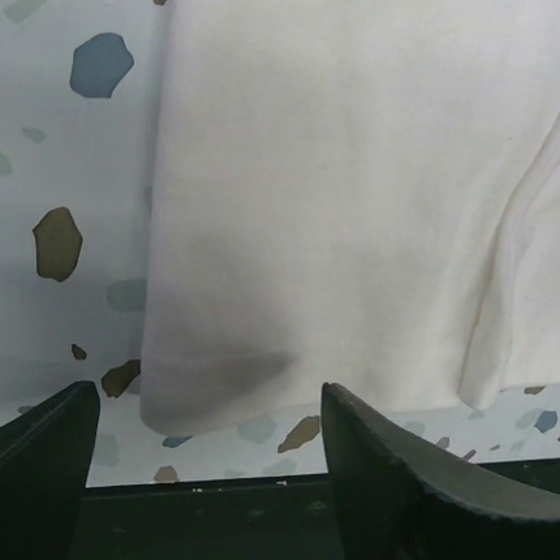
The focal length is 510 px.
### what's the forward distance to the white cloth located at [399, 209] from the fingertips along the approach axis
Approx. 46 millimeters

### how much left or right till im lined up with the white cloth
Right by 59 millimeters

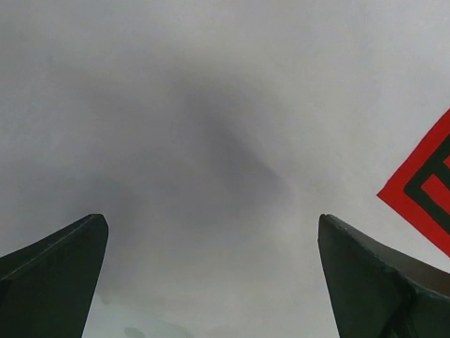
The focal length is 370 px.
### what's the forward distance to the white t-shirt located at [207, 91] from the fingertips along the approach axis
Approx. 44 millimeters

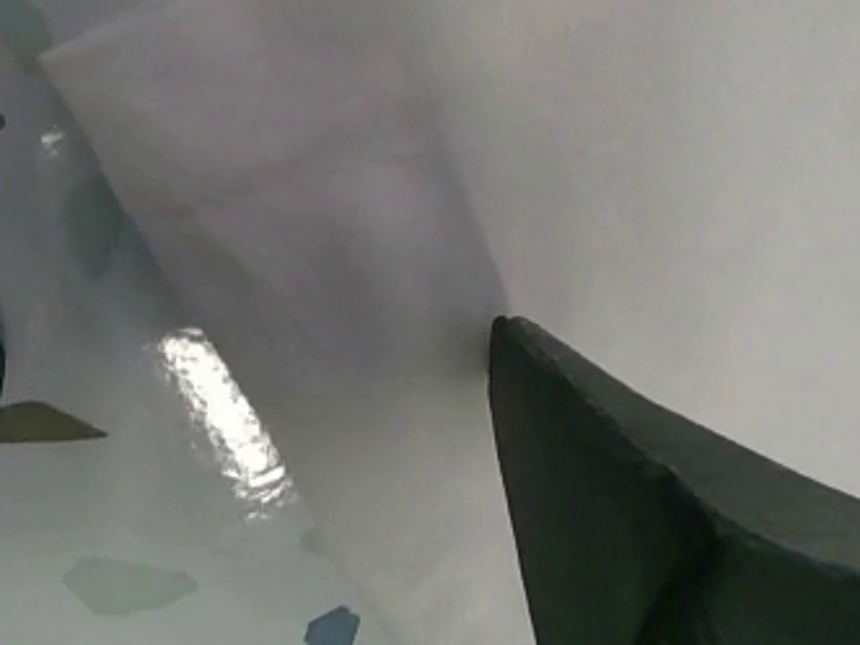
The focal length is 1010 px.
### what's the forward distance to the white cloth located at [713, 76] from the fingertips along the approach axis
Approx. 26 millimeters

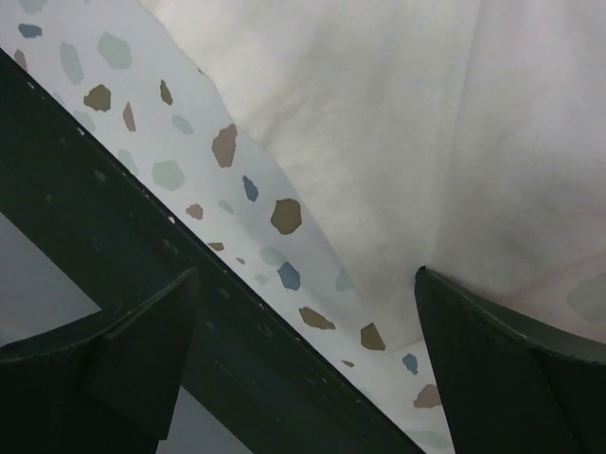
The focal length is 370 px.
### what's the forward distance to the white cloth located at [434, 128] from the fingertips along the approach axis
Approx. 25 millimeters

